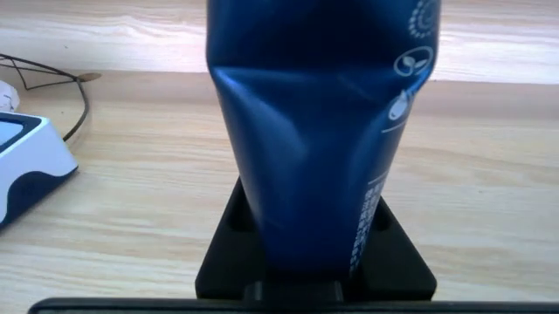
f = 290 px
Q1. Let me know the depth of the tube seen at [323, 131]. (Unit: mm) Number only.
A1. 47

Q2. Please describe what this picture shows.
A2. The picture shows a dark blue package with pale printed markings held close to the camera by a black gripper, above a light wood-grain surface with a white and dark device and a thin dark cable at the left.

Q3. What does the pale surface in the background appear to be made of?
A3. The surface appears to be made of light-coloured wood or a wood-effect material.

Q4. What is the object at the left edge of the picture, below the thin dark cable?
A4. A white and dark-coloured device, partly out of view

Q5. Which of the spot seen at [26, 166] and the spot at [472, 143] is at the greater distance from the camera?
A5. spot at [472, 143]

